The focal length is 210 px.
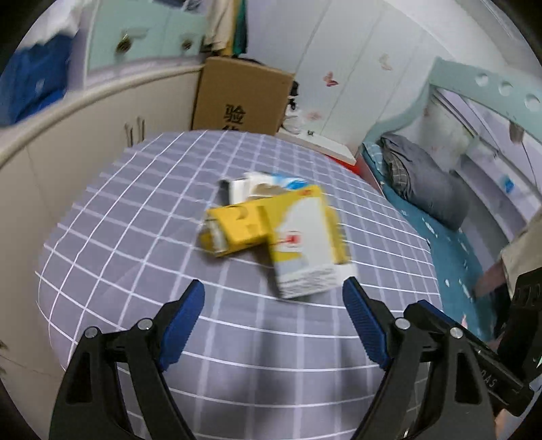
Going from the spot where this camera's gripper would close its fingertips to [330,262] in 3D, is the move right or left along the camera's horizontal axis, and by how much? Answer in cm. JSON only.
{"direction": "right", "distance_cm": 4.9}

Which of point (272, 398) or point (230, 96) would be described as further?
point (230, 96)

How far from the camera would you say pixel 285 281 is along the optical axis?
180 millimetres

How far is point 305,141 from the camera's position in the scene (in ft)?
4.66

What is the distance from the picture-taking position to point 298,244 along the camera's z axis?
0.593 feet

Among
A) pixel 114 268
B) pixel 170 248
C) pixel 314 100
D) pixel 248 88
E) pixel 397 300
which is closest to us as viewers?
pixel 114 268

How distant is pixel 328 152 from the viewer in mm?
1458

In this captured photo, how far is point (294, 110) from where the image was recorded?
1.35 metres

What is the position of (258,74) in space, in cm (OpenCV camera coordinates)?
(-6.7, -70.0, 77.1)

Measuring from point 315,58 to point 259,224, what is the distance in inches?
64.88

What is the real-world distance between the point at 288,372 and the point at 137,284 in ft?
0.49

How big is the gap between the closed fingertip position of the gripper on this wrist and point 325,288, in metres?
0.06

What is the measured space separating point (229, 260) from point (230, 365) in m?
0.10

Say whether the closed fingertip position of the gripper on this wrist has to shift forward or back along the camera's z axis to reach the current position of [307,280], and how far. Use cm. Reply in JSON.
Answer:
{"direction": "forward", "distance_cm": 4.4}

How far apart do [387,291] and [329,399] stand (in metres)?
0.16

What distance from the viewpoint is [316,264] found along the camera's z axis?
0.17 meters

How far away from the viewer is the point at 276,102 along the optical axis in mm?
877

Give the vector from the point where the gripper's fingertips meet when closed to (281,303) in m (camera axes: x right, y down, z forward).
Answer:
(0.008, 0.038, 0.056)

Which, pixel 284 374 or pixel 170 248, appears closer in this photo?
pixel 284 374

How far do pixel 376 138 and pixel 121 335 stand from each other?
1.96 meters

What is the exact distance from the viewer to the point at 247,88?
0.82m

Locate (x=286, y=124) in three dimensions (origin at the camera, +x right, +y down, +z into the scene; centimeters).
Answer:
(9.9, -74.8, 140.0)

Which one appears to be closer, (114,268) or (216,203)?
(114,268)

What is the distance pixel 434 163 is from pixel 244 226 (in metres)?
1.94

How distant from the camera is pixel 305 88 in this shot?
1.37 meters

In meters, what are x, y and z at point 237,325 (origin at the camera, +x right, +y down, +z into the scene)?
(-0.030, 0.084, 0.160)

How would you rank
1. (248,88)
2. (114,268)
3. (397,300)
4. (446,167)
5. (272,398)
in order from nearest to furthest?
(272,398) < (114,268) < (397,300) < (248,88) < (446,167)
